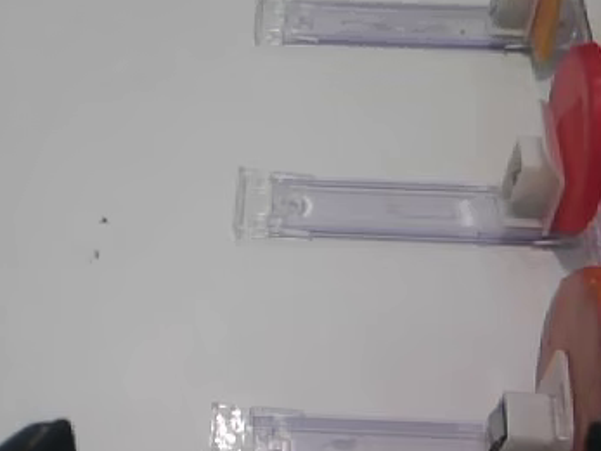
| camera range to the spot at (182, 450) | 13.0 in |
| the spot at (165, 365) depth | 13.9 in |
| direct distance the spot at (452, 288)–the spot at (120, 228) | 6.2 in |
| lens-to-spot at (452, 288) distance | 14.9 in |
| straight-line distance the spot at (165, 365) to the spot at (35, 39) | 8.9 in |
